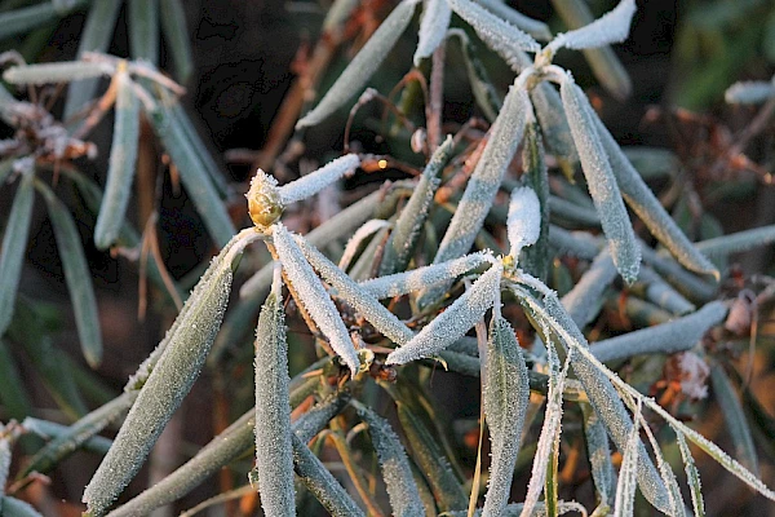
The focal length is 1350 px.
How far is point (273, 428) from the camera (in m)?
0.474
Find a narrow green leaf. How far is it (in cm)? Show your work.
Location: (482, 184)
Endpoints: (425, 305), (523, 91)
Apparent size = √((523 - 425)² + (305 - 91)²) = 235 px
Real size ≈ 9.6 cm
Distance from the camera = focal length × real size / apparent size = 1350 × 9.6 / 235 = 55.1 cm
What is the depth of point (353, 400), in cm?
55.0
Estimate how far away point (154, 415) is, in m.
0.483
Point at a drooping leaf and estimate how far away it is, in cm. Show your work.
Location: (601, 181)
Endpoints: (567, 80), (634, 279)
Apparent size = √((634 - 567)² + (279 - 80)²) = 210 px
Real size ≈ 8.4 cm
Distance from the camera = focal length × real size / apparent size = 1350 × 8.4 / 210 = 54.0 cm
